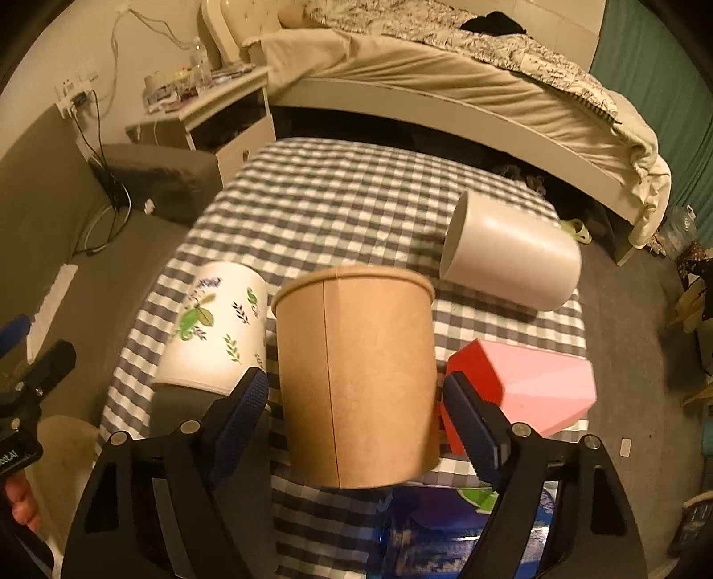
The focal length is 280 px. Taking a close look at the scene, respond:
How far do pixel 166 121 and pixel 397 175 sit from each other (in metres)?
0.769

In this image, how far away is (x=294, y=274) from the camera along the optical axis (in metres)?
0.211

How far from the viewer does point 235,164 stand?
2.915 ft

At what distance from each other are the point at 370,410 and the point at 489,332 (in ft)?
0.449

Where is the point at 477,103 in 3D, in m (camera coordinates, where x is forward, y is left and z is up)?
(0.718, -0.428, 0.692)

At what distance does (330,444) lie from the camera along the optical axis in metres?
0.093

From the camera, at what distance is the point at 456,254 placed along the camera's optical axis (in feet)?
0.545

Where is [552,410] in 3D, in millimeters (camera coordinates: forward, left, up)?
(111, -105, -60)

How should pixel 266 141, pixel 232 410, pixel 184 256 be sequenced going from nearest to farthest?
pixel 232 410 < pixel 184 256 < pixel 266 141

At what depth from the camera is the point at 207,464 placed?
58mm

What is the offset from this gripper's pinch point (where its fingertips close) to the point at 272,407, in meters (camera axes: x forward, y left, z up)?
(0.032, 0.054, -0.033)

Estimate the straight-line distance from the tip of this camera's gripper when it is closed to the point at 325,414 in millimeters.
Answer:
36

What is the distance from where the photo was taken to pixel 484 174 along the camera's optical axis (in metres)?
0.290

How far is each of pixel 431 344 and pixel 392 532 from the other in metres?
0.087

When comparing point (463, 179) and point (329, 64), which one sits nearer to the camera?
point (463, 179)

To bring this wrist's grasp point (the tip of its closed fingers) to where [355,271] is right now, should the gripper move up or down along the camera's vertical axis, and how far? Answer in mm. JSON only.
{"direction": "up", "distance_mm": 48}

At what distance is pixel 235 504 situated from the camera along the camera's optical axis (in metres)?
0.088

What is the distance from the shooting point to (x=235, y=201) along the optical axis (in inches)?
9.88

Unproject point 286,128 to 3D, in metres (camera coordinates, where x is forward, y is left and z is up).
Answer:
(1.177, 0.356, 0.868)

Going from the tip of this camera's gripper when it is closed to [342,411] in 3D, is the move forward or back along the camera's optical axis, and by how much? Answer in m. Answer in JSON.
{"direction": "back", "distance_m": 0.034}

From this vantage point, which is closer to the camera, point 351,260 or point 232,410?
point 232,410

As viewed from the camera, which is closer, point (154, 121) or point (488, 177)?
point (488, 177)

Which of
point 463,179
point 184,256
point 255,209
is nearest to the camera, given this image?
point 184,256

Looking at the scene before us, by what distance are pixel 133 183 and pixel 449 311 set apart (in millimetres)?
776

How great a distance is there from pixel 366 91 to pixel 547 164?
28.98 inches

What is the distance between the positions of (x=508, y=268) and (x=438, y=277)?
0.063 meters

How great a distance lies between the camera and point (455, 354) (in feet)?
0.505
